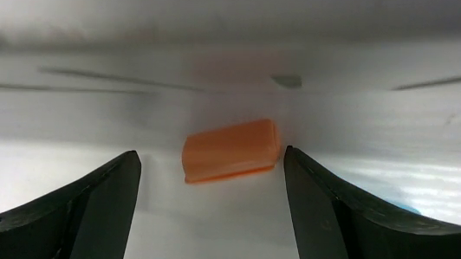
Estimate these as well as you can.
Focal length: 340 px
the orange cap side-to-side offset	Right: 1.5 centimeters
